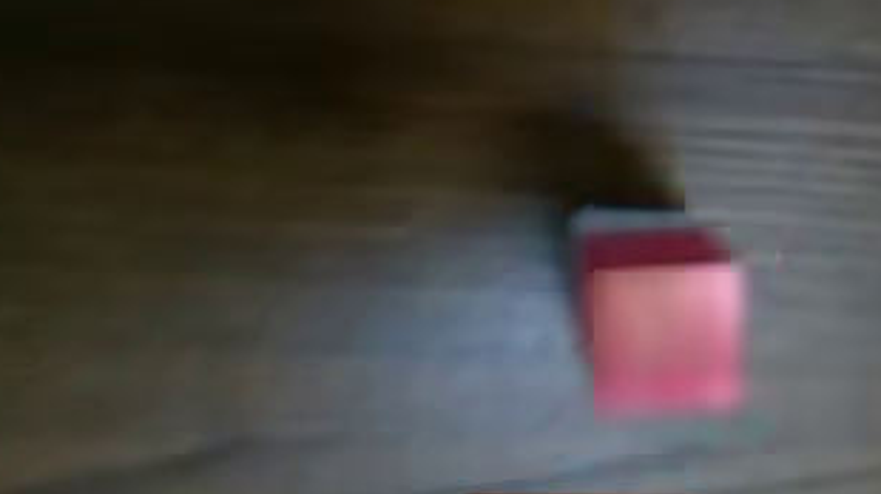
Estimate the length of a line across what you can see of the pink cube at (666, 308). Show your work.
Actual size ≈ 2.8 cm
Edges: (581, 312), (745, 306)
Size in the image = sqrt((745 - 581)^2 + (312 - 306)^2) = 164 px
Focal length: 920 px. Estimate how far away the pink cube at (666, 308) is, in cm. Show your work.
Distance from the camera = focal length * actual size / size in the image = 920 * 2.8 / 164 = 15.7 cm
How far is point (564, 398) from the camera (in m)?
0.21
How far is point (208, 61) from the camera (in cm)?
18.6
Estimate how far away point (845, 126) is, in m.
0.20
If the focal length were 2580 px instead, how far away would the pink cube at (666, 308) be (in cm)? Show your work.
Distance from the camera = focal length * actual size / size in the image = 2580 * 2.8 / 164 = 44.0 cm
